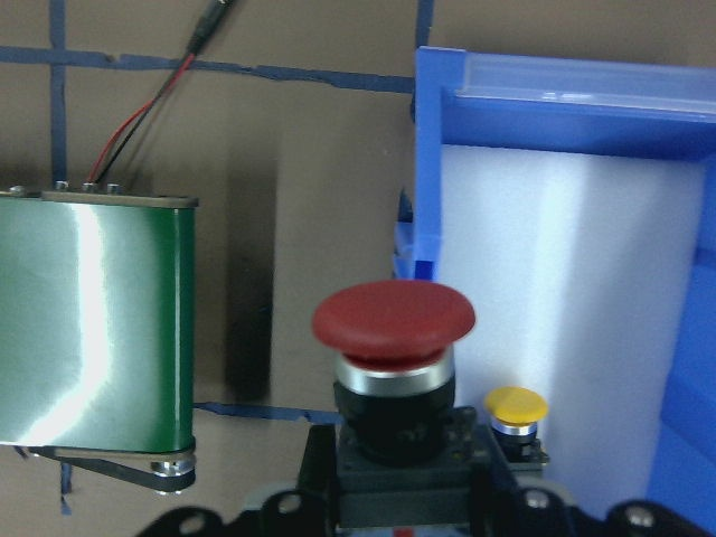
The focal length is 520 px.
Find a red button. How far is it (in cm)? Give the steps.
Location: (392, 319)
Opposite edges: (313, 321), (474, 321)
Apparent span = 474 - 313 = 161 px
Real span ~ 4.2 cm
Depth = focal length * real span / apparent span = 520 * 4.2 / 161 = 13.6 cm
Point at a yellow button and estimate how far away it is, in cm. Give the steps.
Location: (516, 405)
Opposite edges: (484, 405), (547, 405)
Apparent span = 547 - 484 = 63 px
Real span ~ 3.9 cm
Depth = focal length * real span / apparent span = 520 * 3.9 / 63 = 32.2 cm
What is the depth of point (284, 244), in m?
0.36
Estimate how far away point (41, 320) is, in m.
0.30
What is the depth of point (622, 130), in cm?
29.2
